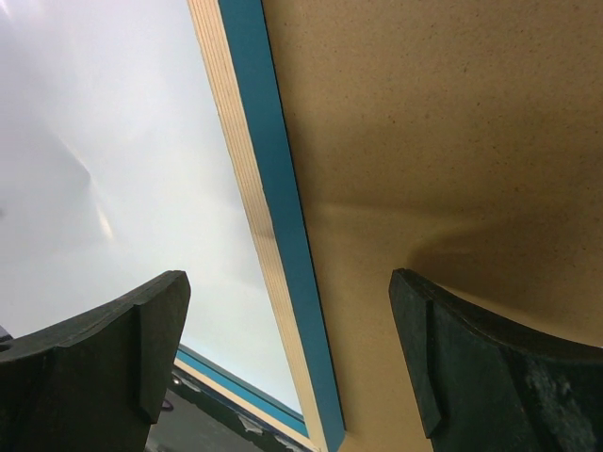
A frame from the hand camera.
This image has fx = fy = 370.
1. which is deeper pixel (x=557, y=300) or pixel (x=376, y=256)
Pixel (x=376, y=256).
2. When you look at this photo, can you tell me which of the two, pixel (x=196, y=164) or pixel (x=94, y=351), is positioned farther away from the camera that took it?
Pixel (x=196, y=164).
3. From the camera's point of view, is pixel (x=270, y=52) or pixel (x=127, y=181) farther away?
Pixel (x=127, y=181).
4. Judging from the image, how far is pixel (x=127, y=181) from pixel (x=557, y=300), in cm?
25.9 cm.
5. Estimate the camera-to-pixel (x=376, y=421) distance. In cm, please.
23.5 cm.
